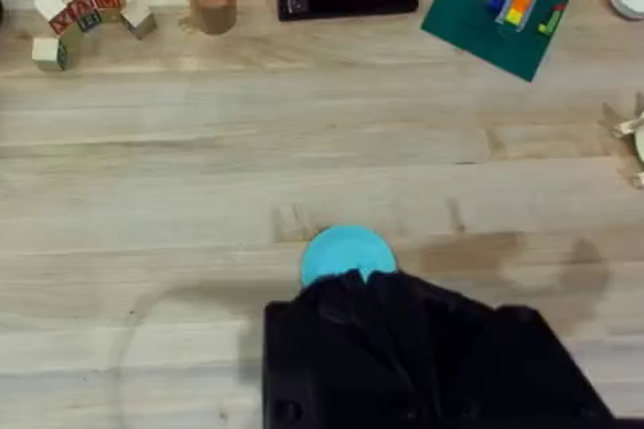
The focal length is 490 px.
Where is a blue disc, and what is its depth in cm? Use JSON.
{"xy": [348, 248], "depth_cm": 59.7}
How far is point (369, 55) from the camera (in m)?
0.64
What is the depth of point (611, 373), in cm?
59.1
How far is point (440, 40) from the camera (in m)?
0.64
